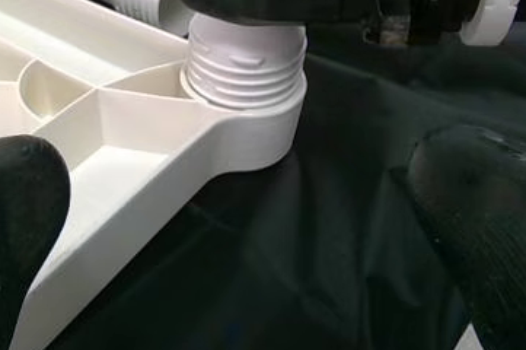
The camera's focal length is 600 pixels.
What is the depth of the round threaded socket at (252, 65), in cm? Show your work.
Real size ≈ 4.1 cm
Edge pixels: (186, 57), (300, 72)
Size in the image = √((300 − 186)² + (72 − 57)²) = 115 px
Depth = focal length × real size / size in the image = 600 × 4.1 / 115 = 21.4 cm
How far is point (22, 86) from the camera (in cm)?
20.9
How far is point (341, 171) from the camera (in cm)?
23.5
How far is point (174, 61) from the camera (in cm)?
23.5
